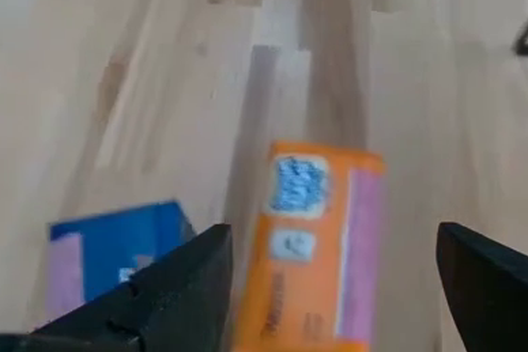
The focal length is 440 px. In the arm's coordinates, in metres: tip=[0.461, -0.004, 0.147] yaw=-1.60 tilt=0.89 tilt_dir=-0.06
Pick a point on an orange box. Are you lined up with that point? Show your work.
Orange box: at (304, 260)
Where the gripper would land if lowered straight down: (331, 269)
Gap right in the picture ≈ -0.008 m
Gap up in the picture ≈ 0.004 m
Picture right, in the arm's axes = (cos(yaw), sin(yaw)) = (cos(-1.60), sin(-1.60)) = (-0.029, -1.000)
Picture up, in the arm's axes = (-sin(yaw), cos(yaw)) = (1.000, -0.029)
Move = gap right × picture right + gap up × picture up = -0.008 × (-0.029, -1.000) + 0.004 × (1.000, -0.029) = (0.004, 0.008) m
New position = tip + move = (0.461, -0.004) + (0.004, 0.008) = (0.465, 0.004) m
Distance to move = √(0.004² + 0.008²) = 0.009 m
Lined up (within 0.02 m)? 0.009 < 0.02, so yes
